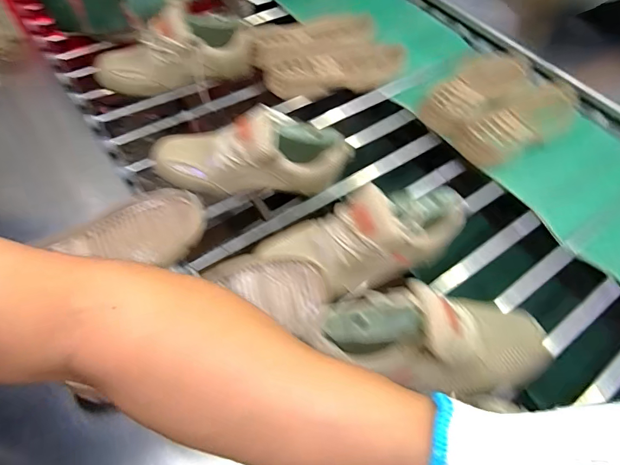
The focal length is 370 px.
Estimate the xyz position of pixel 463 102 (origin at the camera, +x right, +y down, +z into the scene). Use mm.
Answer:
(276, -236, 675)

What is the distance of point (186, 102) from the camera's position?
26.99 inches

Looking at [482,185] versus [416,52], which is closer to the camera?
[482,185]

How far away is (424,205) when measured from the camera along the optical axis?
45.0cm

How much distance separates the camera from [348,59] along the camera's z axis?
29.39 inches

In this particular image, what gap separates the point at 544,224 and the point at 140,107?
71.3cm

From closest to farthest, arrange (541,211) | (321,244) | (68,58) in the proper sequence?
1. (321,244)
2. (541,211)
3. (68,58)

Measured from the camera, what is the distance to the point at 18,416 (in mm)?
505

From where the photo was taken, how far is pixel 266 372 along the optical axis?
18.6 centimetres

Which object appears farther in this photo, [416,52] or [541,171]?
[416,52]

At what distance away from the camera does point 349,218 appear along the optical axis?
0.444 meters

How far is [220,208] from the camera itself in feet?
1.824

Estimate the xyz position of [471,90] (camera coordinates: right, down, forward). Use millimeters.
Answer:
(304, -268, 704)

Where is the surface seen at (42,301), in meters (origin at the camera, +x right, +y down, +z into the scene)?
(-0.140, 0.036, 0.185)

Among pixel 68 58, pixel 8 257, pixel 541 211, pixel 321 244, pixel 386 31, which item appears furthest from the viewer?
pixel 386 31

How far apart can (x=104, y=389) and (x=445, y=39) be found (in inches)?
36.42

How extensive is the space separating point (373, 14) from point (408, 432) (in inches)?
35.26

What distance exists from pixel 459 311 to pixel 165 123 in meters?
0.547

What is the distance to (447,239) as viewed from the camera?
488 mm

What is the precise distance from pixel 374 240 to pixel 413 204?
2.53 inches

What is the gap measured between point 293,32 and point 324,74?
0.165 metres

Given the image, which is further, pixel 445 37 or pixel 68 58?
pixel 445 37

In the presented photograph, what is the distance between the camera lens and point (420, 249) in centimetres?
46.7
